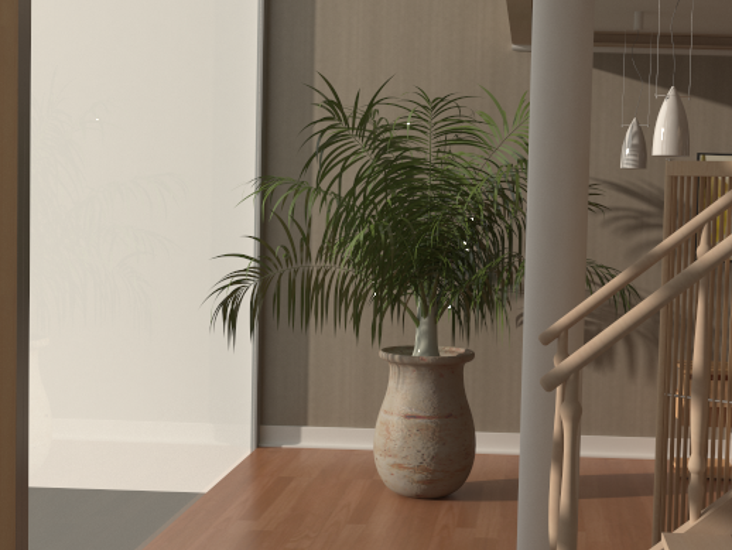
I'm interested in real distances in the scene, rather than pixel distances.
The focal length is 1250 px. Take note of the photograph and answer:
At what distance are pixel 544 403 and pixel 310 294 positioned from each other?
91.9 inches

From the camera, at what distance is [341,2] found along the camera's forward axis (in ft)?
24.2

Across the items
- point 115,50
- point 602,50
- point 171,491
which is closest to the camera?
point 115,50

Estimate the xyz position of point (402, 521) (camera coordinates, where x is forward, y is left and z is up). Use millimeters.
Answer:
(5825, -169, -1140)

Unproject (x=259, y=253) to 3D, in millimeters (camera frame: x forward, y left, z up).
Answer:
(7423, 614, 123)

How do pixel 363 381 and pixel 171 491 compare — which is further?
pixel 363 381

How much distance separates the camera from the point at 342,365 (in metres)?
7.50

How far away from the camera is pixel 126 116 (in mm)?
5042

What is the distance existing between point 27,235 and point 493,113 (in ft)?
12.4

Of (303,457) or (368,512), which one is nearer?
(368,512)

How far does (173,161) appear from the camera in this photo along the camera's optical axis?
224 inches

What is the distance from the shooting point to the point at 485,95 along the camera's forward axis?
7.29m

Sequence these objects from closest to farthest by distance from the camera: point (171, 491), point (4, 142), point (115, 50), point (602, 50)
point (4, 142)
point (115, 50)
point (171, 491)
point (602, 50)

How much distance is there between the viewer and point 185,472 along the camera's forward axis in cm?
605

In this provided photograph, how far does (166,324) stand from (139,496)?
0.77 metres

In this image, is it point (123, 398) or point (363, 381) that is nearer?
point (123, 398)

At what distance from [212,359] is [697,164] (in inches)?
126

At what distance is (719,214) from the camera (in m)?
3.66

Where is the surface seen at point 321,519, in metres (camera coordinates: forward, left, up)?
(5.85, 0.20, -1.13)

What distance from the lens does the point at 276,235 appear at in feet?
24.6

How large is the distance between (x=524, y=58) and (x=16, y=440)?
13.7 feet

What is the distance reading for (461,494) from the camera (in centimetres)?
635

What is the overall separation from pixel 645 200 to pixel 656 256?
142 inches
